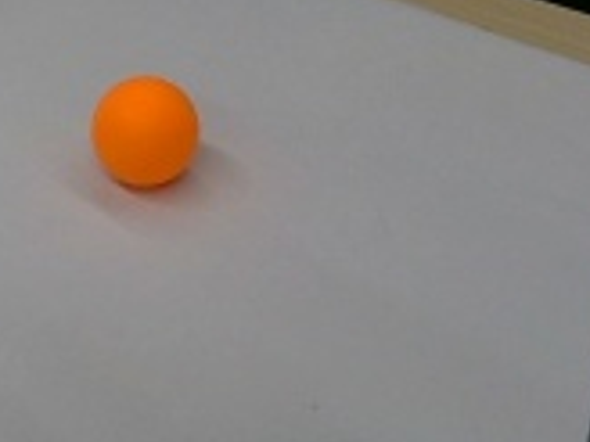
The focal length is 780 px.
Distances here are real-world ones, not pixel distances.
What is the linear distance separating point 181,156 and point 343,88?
0.106 metres

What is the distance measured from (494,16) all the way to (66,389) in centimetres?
34.6

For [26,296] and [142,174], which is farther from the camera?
[142,174]

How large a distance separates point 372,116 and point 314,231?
79 millimetres

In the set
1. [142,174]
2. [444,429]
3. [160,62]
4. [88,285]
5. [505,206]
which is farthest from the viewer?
[160,62]

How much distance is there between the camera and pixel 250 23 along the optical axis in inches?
15.57

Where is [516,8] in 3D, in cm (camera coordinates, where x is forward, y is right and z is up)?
(48.0, 12.1, 12.0)

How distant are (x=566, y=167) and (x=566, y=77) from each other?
7.1cm

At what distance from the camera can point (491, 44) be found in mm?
399

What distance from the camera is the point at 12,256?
0.257m

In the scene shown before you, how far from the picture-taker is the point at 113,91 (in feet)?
0.909

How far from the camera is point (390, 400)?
0.235 m

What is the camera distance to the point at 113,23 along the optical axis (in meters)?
0.383

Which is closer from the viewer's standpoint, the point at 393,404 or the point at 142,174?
the point at 393,404

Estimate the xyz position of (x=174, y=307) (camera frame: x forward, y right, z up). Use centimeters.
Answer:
(25.0, -3.9, -2.8)

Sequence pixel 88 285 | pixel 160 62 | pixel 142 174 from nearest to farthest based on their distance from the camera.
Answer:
pixel 88 285, pixel 142 174, pixel 160 62

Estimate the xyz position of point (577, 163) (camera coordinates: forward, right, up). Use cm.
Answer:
(33.4, 10.7, 2.2)

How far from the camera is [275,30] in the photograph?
39.1 cm

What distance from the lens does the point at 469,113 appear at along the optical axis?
0.353m

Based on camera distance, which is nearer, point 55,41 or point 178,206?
point 178,206

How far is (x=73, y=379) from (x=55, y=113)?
0.140m

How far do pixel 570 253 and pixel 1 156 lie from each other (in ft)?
0.693

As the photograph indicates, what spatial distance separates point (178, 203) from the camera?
28.8 cm
